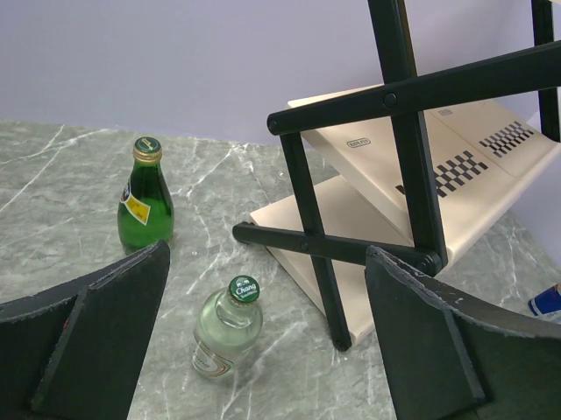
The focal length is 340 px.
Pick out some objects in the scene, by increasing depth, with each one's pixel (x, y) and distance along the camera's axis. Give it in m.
- clear glass bottle: [230, 321], 0.315 m
- green glass bottle: [145, 206], 0.388 m
- blue can: [546, 305], 0.602 m

